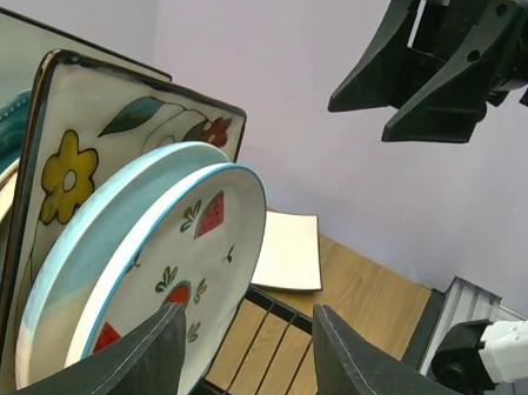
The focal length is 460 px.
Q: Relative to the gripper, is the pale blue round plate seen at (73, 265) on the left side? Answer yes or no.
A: Yes.
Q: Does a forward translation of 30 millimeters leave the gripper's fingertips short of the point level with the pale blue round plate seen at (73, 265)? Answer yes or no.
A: Yes.
